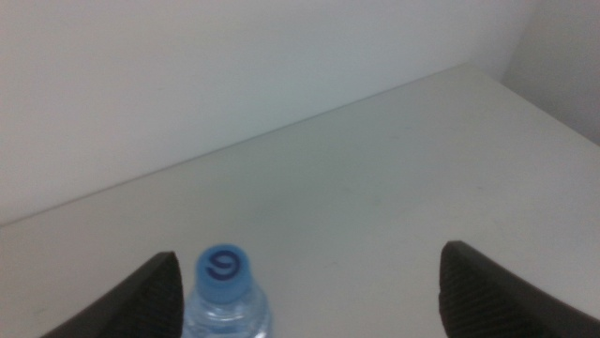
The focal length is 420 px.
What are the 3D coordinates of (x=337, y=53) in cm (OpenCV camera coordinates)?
(4.9, -14.4, 53.5)

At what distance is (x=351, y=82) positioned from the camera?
60.0cm

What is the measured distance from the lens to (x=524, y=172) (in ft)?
1.862

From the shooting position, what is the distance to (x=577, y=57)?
71.6 centimetres

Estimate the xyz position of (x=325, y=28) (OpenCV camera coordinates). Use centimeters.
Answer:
(3.1, -16.2, 49.4)

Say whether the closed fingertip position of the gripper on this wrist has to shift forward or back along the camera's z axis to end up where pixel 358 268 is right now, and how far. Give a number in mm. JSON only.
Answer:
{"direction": "forward", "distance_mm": 325}

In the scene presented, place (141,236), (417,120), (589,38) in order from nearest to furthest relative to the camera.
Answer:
(141,236) → (417,120) → (589,38)

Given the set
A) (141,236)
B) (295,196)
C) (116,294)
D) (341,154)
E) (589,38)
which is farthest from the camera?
(589,38)

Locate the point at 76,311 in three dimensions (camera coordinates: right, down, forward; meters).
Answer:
(-0.205, 0.131, 0.393)

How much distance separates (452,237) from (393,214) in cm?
6.9

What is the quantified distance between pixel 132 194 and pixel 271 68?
0.715 feet

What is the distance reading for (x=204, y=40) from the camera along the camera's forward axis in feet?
1.380

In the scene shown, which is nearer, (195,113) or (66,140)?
(66,140)

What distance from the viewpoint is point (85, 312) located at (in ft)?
0.283

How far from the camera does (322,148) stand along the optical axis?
0.575m

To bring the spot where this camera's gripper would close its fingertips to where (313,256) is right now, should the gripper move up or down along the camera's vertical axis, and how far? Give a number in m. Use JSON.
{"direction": "down", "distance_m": 0.062}

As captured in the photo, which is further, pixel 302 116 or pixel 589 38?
pixel 589 38

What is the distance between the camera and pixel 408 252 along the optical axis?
0.462 meters

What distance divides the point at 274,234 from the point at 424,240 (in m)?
0.167

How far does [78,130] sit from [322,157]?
0.947 ft

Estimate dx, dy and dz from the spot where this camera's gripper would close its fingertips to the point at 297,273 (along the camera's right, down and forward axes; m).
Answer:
(-0.005, 0.076, 0.315)

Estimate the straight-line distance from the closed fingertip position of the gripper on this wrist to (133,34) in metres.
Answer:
0.337

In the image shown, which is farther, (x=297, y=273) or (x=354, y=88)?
(x=354, y=88)

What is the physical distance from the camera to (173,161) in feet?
1.660

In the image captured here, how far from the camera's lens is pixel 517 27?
2.446ft

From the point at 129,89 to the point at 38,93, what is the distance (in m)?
0.076

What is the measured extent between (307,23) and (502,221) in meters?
0.322
